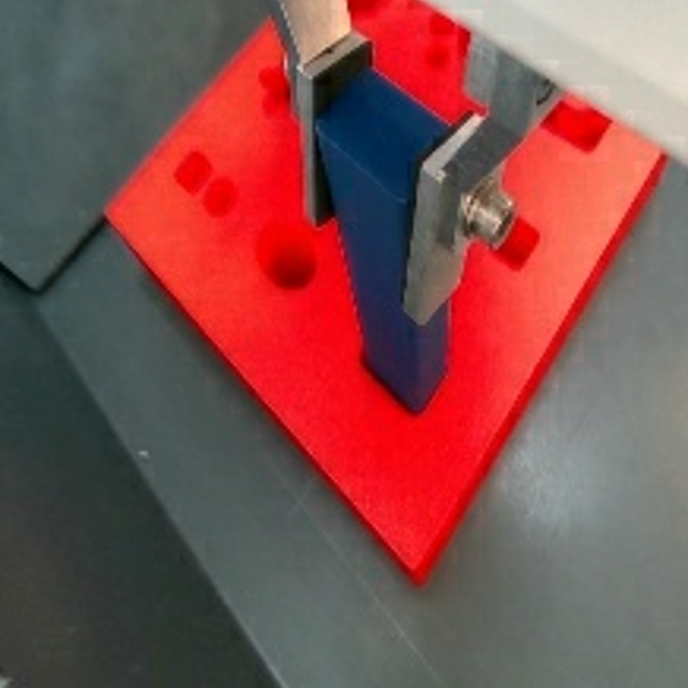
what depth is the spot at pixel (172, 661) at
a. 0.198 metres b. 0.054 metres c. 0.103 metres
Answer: a.
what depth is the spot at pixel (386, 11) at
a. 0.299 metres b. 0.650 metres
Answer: a.
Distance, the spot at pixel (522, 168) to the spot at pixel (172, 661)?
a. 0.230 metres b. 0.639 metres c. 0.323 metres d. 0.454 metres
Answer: a.
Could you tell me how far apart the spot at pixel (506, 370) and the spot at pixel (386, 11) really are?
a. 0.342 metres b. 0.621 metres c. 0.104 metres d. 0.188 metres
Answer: d.
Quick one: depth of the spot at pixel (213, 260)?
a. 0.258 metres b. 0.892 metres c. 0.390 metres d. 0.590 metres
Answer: a.
